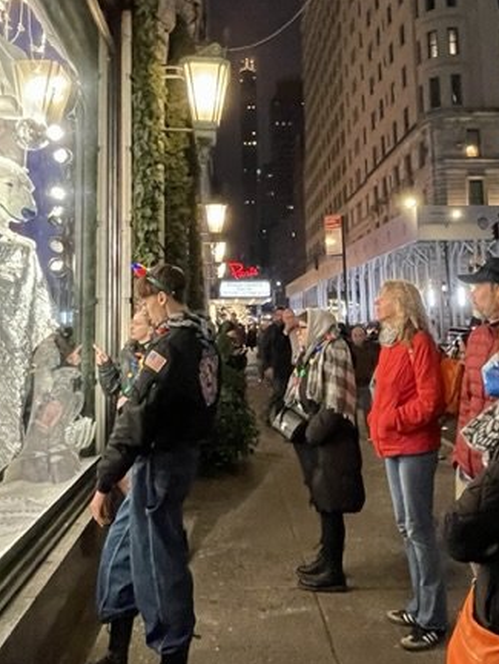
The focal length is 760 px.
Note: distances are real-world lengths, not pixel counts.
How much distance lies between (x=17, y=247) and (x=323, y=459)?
8.70 feet

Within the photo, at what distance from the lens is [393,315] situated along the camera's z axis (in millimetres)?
4936

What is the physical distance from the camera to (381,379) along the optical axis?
16.2 ft

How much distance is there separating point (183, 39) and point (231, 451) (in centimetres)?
619

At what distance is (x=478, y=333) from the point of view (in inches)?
186

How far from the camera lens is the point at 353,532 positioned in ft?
24.2

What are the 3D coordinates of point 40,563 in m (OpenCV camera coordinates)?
(-1.24, 1.35, 4.75)

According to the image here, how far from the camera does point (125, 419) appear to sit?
3871 mm

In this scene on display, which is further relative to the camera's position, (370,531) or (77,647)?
(370,531)

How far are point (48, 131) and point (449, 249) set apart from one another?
141 feet

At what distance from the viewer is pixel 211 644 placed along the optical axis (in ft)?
15.9

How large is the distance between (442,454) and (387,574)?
6.36m

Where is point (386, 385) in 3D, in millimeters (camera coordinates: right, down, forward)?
(875, 323, 4895)

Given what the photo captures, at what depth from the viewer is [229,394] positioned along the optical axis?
10.8 m

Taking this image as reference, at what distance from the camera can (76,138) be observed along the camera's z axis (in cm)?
710

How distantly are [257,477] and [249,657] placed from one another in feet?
17.6

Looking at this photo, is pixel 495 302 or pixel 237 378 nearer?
pixel 495 302

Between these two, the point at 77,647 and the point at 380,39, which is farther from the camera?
the point at 380,39

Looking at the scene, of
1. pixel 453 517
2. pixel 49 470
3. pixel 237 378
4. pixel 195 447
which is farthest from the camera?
pixel 237 378

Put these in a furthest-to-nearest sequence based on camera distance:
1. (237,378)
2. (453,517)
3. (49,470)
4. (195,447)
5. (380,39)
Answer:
(380,39)
(237,378)
(49,470)
(195,447)
(453,517)

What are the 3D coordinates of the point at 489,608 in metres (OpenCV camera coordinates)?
(0.68, 0.77, 2.25)

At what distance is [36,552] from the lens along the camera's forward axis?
15.9ft

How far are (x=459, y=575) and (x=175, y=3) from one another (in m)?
9.32
